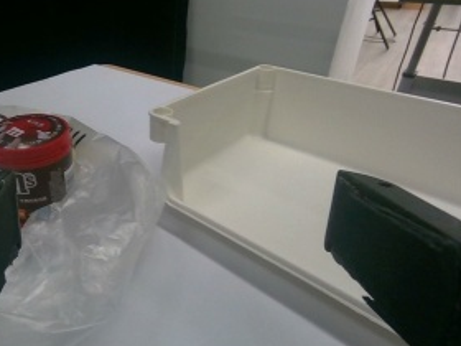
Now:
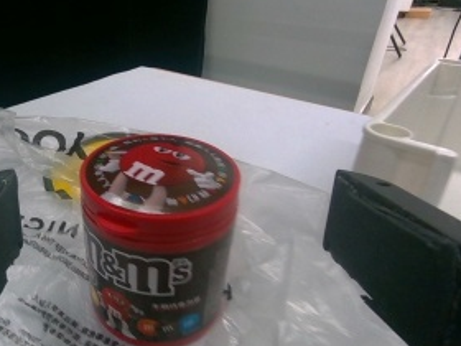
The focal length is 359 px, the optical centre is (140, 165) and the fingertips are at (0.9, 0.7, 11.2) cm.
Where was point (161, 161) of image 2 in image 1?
[27, 126]
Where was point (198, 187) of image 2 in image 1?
[37, 138]
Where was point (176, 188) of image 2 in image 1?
[27, 139]
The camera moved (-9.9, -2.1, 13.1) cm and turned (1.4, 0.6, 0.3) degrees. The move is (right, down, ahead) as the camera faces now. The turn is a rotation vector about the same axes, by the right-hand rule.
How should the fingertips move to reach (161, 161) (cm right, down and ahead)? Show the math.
Same point in image 1: (27, 126)
Lens distortion: small
With the camera's turn undone = (27, 126) rotated by (-1.4, -0.6, -0.3) degrees = (23, 135)
Parallax in x = 23 - 161 = -138 px
Pixels from centre = 23 - 140 = -117 px
Depth = (focal length × move right - pixels from centre × move ahead) / parallax = (359 × (-9.9) - (-117) × 13.1) / (-138) = (-3554.1 - (-1532.7)) / (-138) = -2021.4 / (-138) = 14.6 cm
Right of the camera = (x - centre x) × depth / focal length = (161 - 140) × 14.6 / 359 = 0.9 cm
Down from the camera = (y - centre y) × depth / focal length = (161 - 165) × 14.6 / 359 = -0.2 cm
Offset = (right, down, depth) - fingertips = (0.9, -0.2, 14.6) - (0.9, 0.7, 11.2) = (0.0, -0.9, 3.4) cm
Would the fingertips close on that exact spot? no
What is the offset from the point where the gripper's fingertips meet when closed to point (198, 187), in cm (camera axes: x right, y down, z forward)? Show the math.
Same point in image 1: (37, 138)
Lens distortion: small
With the camera's turn undone = (37, 138) rotated by (-1.4, -0.6, -0.3) degrees = (33, 147)
Parallax in x = 33 - 198 = -165 px
Pixels from centre = 33 - 140 = -107 px
Depth = (focal length × move right - pixels from centre × move ahead) / parallax = (359 × (-9.9) - (-107) × 13.1) / (-165) = (-3554.1 - (-1401.7)) / (-165) = -2152.4 / (-165) = 13.0 cm
Right of the camera = (x - centre x) × depth / focal length = (198 - 140) × 13.0 / 359 = 2.1 cm
Down from the camera = (y - centre y) × depth / focal length = (187 - 165) × 13.0 / 359 = 0.8 cm
Offset = (right, down, depth) - fingertips = (2.1, 0.8, 13.0) - (0.9, 0.7, 11.2) = (1.2, 0.1, 1.8) cm
Would the fingertips close on that exact spot? no
